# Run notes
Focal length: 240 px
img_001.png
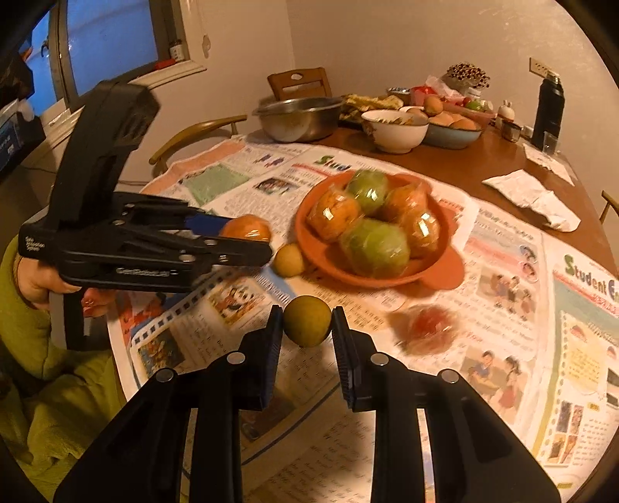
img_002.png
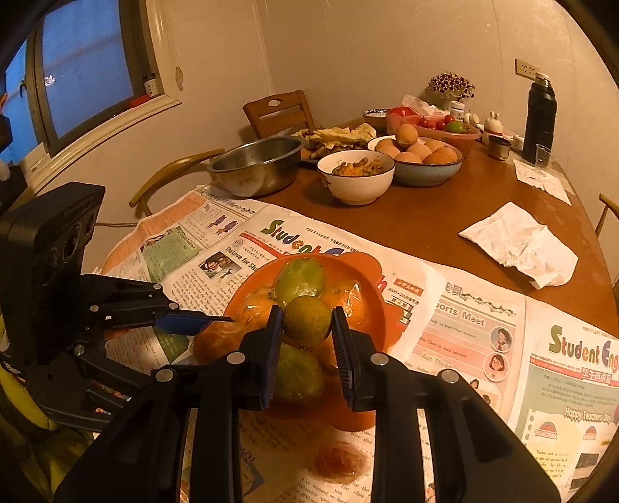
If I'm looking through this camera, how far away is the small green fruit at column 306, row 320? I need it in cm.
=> About 11.0 cm.
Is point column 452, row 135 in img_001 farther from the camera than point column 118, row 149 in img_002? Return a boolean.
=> False
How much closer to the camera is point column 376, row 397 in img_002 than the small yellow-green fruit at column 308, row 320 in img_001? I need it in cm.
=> 4.5 cm.
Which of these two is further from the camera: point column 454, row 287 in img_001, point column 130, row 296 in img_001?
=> Point column 130, row 296 in img_001.
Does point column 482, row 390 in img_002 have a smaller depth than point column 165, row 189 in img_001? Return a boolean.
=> True
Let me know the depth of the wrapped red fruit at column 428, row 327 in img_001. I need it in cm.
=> About 12.0 cm.
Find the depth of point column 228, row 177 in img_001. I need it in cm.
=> About 34.1 cm.
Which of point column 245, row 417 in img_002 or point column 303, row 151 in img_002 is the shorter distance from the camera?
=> Point column 245, row 417 in img_002.
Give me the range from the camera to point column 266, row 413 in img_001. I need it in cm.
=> About 11.6 cm.
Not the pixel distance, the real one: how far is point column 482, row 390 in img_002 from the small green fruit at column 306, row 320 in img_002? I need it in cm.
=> About 15.6 cm.
